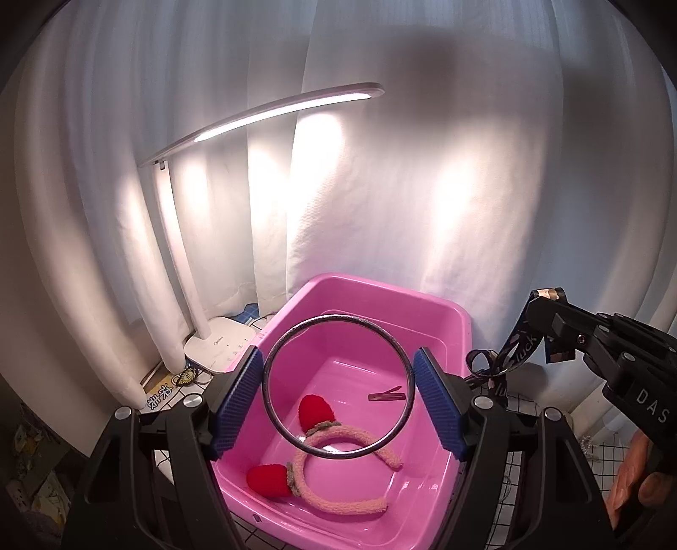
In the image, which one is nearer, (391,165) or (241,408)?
(241,408)

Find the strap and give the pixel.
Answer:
(514, 353)

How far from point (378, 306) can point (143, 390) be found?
49.0cm

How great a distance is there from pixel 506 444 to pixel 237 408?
0.288 feet

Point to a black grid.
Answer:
(505, 486)

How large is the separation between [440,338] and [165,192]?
1.626 ft

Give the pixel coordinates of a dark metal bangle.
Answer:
(271, 360)

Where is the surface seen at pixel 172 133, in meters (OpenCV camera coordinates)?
(-0.268, -0.241, 0.303)

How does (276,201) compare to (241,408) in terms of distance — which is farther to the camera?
(276,201)

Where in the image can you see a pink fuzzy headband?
(339,508)

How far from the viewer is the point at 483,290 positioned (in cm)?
30.1

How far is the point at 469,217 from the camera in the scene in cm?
28.1

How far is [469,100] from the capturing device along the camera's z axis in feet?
0.716

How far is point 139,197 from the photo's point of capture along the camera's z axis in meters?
0.298

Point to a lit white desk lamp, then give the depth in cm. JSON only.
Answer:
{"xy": [220, 343], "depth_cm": 49.7}

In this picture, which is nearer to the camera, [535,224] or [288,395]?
[535,224]

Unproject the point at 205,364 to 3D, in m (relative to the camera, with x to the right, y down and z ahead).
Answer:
(-0.265, 0.162, 0.449)

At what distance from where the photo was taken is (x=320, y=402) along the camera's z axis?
0.382m

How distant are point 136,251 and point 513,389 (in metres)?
0.718

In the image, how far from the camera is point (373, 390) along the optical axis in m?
0.437

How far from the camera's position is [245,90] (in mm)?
299

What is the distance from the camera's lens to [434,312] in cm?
36.8

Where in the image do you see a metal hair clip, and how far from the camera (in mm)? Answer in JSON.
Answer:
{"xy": [386, 394], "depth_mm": 426}
